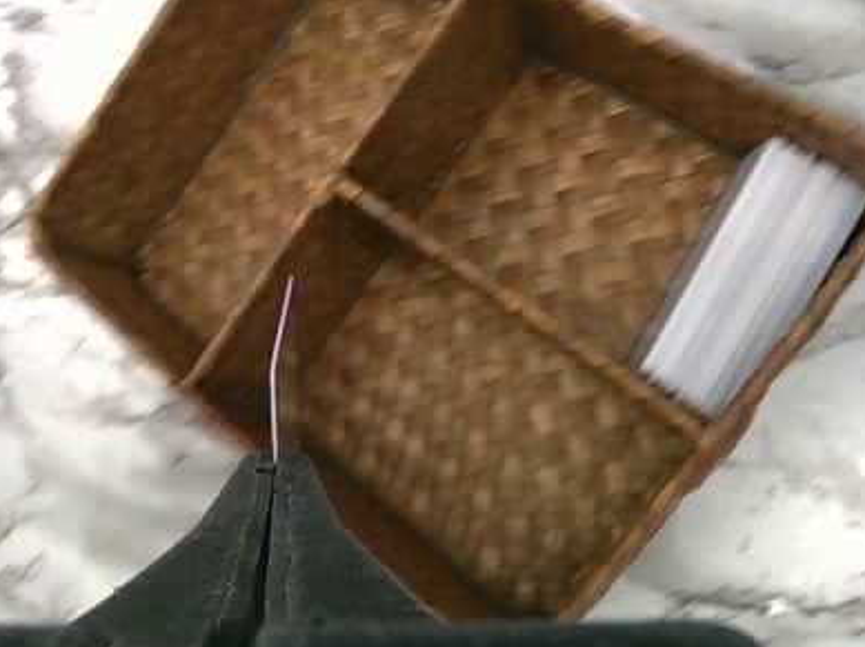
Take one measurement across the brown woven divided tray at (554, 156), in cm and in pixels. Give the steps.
Physical span ≈ 20.7 cm
Edge pixels: (302, 442), (600, 7)
Span in the image = sqrt((600 - 302)^2 + (442 - 7)^2) = 527 px
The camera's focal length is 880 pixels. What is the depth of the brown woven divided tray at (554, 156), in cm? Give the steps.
Distance = focal length * physical span / span in the image = 880 * 20.7 / 527 = 34.6 cm
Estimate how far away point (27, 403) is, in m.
0.448
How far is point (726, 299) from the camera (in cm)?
27.2
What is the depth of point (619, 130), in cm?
34.6
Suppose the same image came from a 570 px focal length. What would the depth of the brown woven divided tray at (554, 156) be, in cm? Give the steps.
Distance = focal length * physical span / span in the image = 570 * 20.7 / 527 = 22.4 cm
